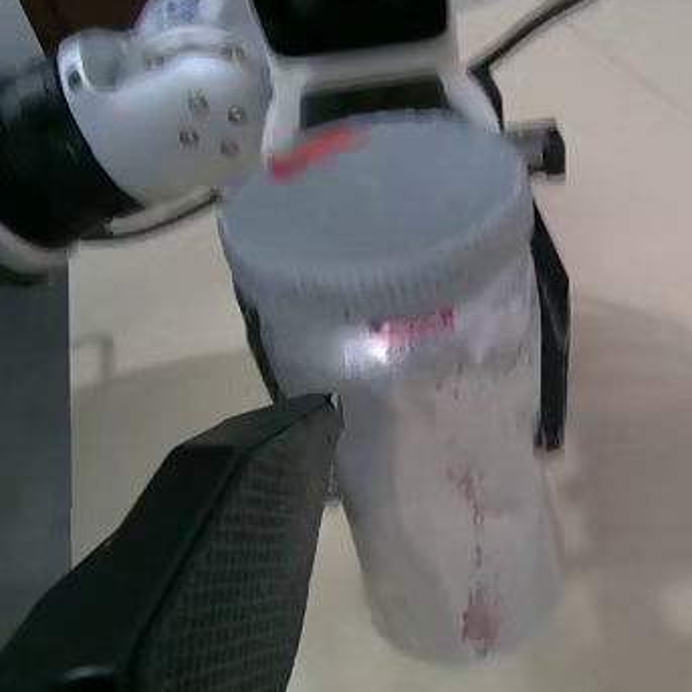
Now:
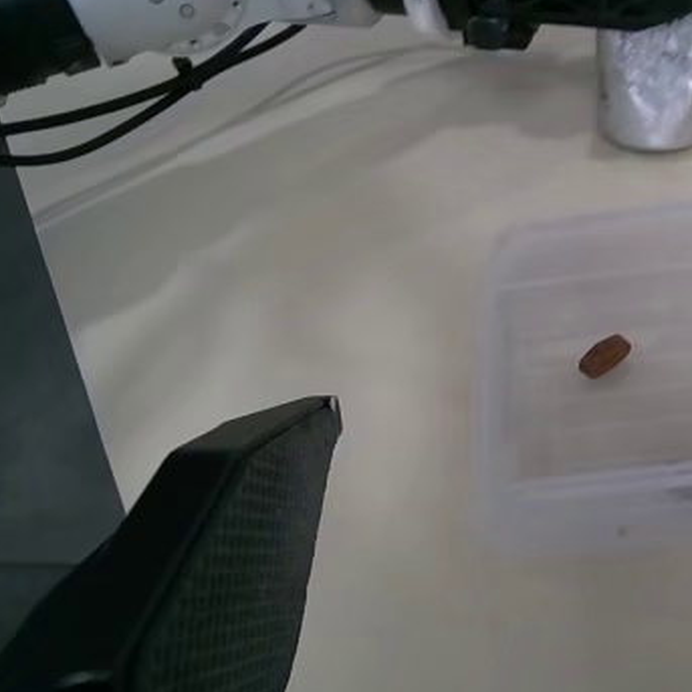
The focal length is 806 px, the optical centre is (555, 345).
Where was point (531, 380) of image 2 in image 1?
out of view
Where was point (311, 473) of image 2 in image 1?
on the gripper
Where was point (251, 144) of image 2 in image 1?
hidden
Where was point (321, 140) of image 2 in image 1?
hidden
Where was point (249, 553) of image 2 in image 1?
on the gripper
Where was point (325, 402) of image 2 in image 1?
on the gripper
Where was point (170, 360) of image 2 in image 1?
hidden
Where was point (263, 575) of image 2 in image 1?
on the gripper
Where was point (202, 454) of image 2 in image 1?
on the gripper
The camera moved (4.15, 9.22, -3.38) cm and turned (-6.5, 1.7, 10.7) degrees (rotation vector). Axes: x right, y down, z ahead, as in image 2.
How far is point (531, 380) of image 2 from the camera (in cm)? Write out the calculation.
Same point in image 1: out of view, so can't triangulate
Depth by eye ≈ 28.7 cm
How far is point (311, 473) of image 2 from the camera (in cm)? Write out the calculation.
Same point in image 1: it moves with the camera, so can't triangulate
Depth by eye ≈ 9.3 cm
